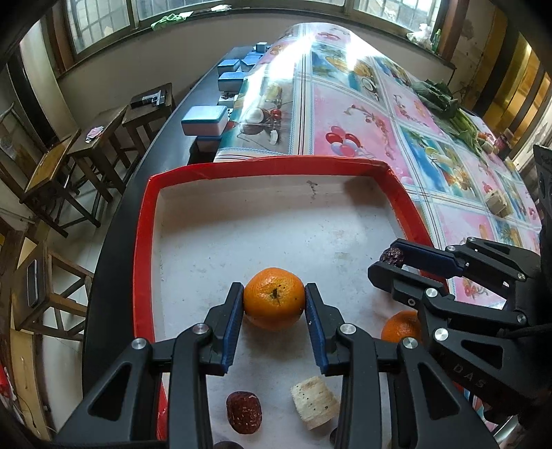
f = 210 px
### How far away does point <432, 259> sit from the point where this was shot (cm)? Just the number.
11.6

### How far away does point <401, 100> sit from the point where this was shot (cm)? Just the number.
28.5

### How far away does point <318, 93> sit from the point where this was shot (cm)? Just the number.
21.5

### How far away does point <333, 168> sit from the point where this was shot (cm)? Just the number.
16.7

